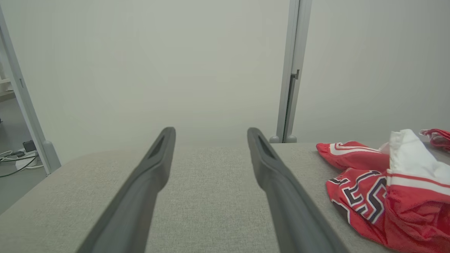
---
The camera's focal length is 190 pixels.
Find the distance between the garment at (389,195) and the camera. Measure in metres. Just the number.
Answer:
0.205
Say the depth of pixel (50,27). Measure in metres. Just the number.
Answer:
0.565
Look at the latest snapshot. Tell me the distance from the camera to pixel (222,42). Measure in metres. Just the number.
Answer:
0.613
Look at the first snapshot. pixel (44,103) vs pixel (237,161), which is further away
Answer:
pixel (44,103)
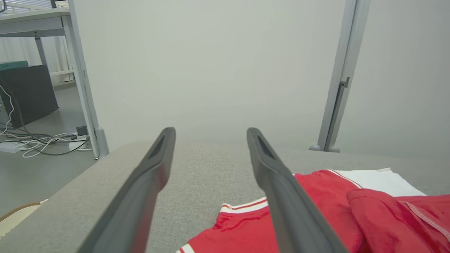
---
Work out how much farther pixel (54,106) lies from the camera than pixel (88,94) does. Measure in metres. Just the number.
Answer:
0.823
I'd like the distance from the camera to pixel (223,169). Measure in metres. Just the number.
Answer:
0.372
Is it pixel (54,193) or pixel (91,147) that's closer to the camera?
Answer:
pixel (54,193)
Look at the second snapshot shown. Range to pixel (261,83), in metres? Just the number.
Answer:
0.678
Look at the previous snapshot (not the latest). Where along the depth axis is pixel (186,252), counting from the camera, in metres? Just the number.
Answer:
0.220
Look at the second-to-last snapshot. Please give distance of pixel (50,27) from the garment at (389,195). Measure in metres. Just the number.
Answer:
0.933
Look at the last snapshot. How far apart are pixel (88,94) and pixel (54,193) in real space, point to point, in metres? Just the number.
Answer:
0.478
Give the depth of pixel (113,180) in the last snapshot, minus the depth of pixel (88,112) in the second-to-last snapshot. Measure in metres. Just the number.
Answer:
-0.355
